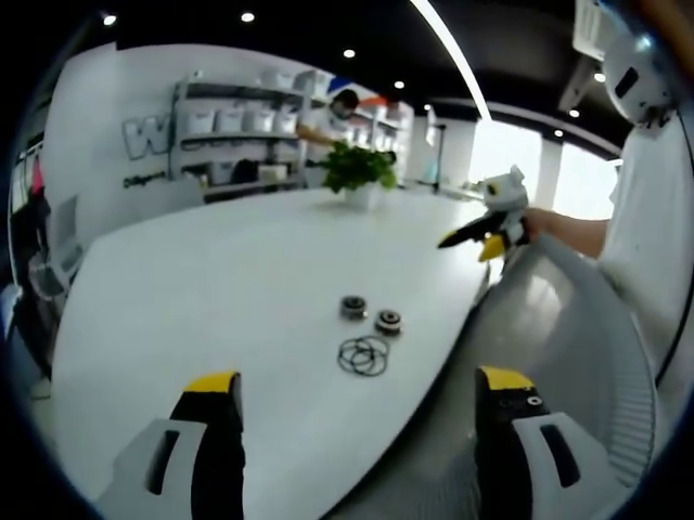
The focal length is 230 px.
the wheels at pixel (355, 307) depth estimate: 13.1 in
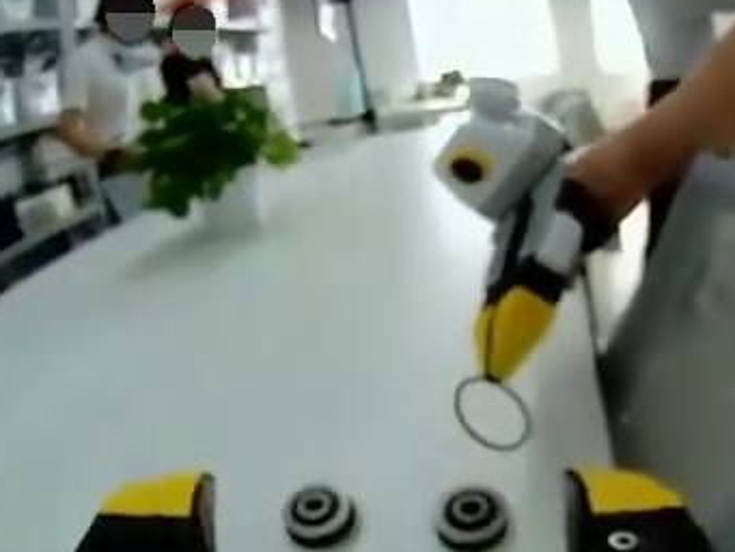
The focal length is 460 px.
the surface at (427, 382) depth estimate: 14.7 in
